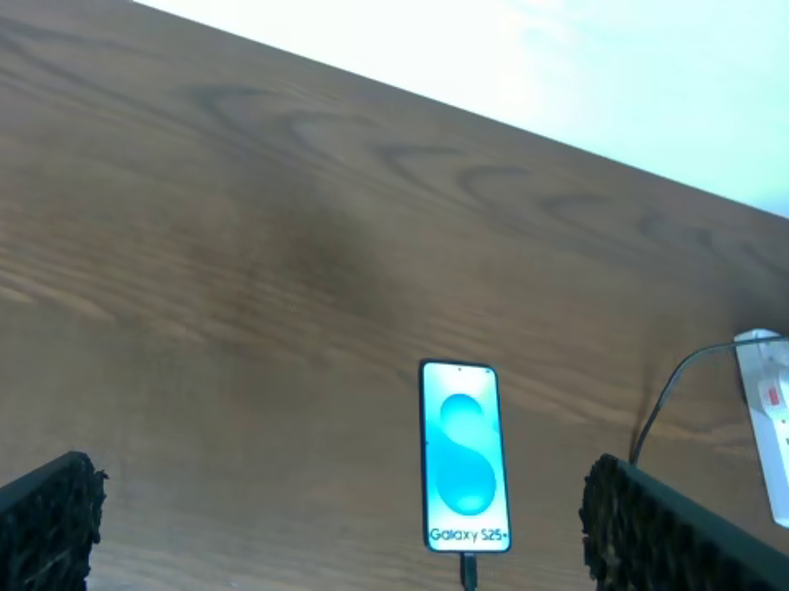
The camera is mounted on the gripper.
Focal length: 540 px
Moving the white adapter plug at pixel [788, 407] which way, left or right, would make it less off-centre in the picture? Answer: Left
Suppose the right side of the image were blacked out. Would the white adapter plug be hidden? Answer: Yes
